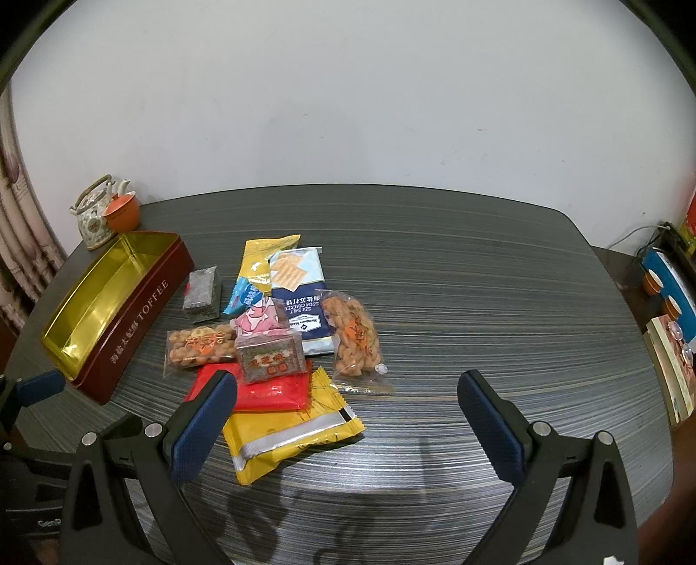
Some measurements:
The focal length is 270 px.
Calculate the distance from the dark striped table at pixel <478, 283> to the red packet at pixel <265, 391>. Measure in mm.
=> The dark striped table at pixel <478, 283> and the red packet at pixel <265, 391> sit about 258 millimetres from each other.
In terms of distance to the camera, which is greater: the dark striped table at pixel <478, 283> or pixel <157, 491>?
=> When the dark striped table at pixel <478, 283> and pixel <157, 491> are compared by camera distance, the farther is the dark striped table at pixel <478, 283>.
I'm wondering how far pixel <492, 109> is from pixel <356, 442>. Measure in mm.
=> Pixel <356, 442> and pixel <492, 109> sit about 506 millimetres from each other.
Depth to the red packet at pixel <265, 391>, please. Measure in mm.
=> Measured from the camera, the red packet at pixel <265, 391> is 189 millimetres away.
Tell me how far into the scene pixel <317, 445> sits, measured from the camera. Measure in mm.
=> Pixel <317, 445> appears at a camera distance of 183 millimetres.
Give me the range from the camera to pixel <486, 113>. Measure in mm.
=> The estimated depth of pixel <486, 113> from the camera is 330 millimetres.
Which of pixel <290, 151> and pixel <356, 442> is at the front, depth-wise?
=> Pixel <290, 151> and pixel <356, 442> differ in depth, and the closer of them is pixel <356, 442>.
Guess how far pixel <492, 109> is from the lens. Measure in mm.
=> Seen from the camera, pixel <492, 109> lies at a depth of 322 millimetres.
